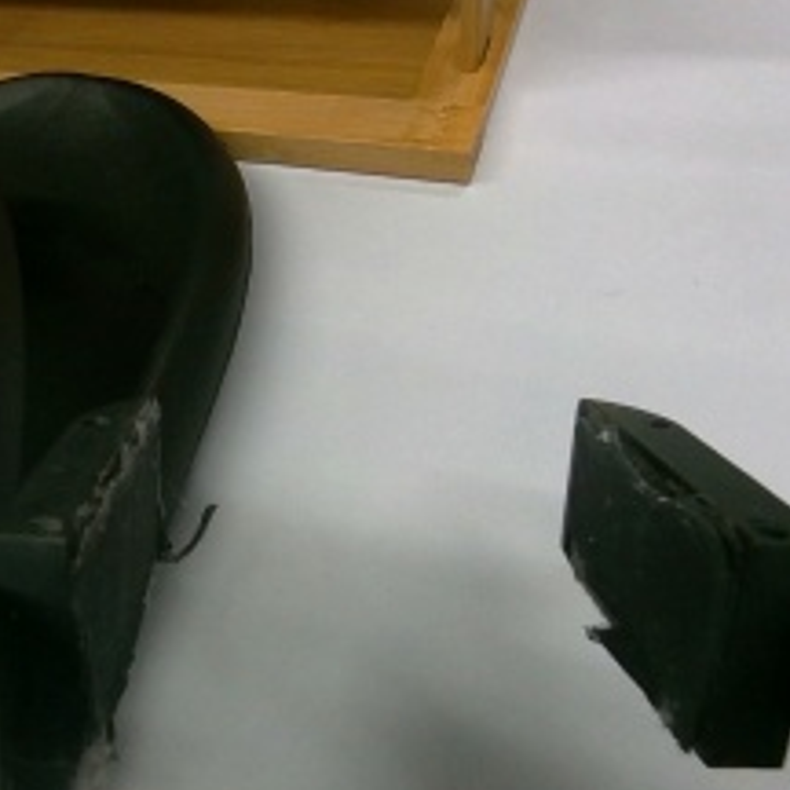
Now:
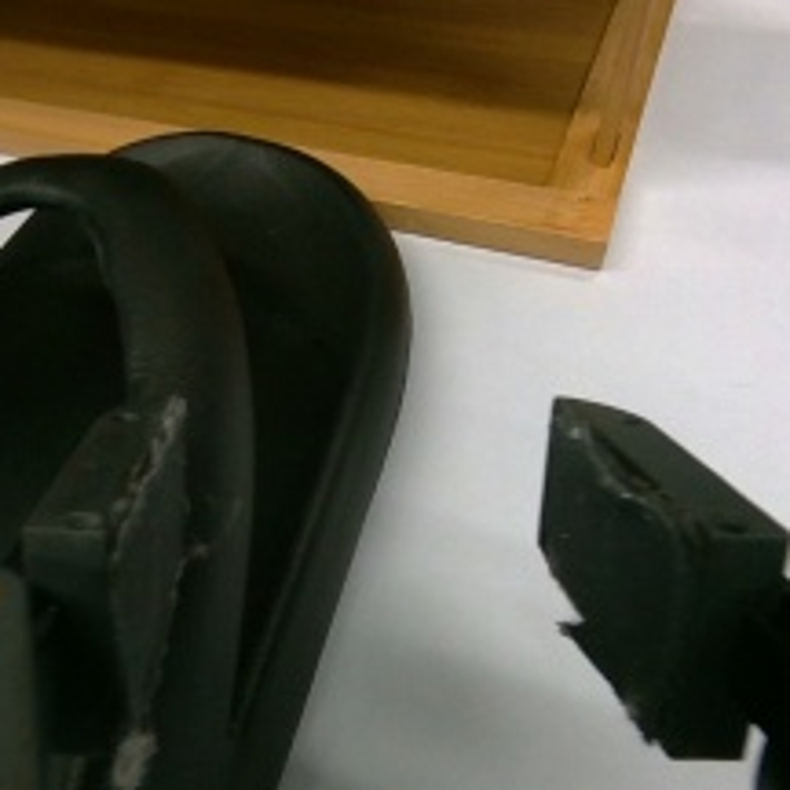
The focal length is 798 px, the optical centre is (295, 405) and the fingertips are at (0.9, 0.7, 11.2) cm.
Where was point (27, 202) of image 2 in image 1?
out of view
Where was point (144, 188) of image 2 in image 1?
out of view
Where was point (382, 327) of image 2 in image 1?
[213, 266]
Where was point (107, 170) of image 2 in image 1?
out of view
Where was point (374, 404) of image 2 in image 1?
[199, 349]
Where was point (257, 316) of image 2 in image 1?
[84, 264]
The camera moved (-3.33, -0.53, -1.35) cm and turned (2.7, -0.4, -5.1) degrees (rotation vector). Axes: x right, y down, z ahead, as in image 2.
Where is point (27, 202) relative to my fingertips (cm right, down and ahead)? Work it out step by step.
In image 1: out of view, so can't triangulate
Depth by eye ≈ 15.8 cm
Right of the camera = (x - centre x) × depth / focal length = (27 - 295) × 15.8 / 798 = -5.3 cm
Down from the camera = (y - centre y) × depth / focal length = (202 - 405) × 15.8 / 798 = -4.0 cm
Offset = (right, down, depth) - fingertips = (-5.3, -4.0, 15.8) - (0.9, 0.7, 11.2) = (-6.2, -4.7, 4.6) cm
If I closed now, would that point be between the fingertips? no
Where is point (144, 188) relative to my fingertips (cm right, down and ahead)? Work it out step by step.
In image 1: out of view, so can't triangulate
Depth by eye ≈ 15.6 cm
Right of the camera = (x - centre x) × depth / focal length = (144 - 295) × 15.6 / 798 = -3.0 cm
Down from the camera = (y - centre y) × depth / focal length = (188 - 405) × 15.6 / 798 = -4.2 cm
Offset = (right, down, depth) - fingertips = (-3.0, -4.2, 15.6) - (0.9, 0.7, 11.2) = (-3.9, -4.9, 4.4) cm
If I closed now, would that point be between the fingertips? no
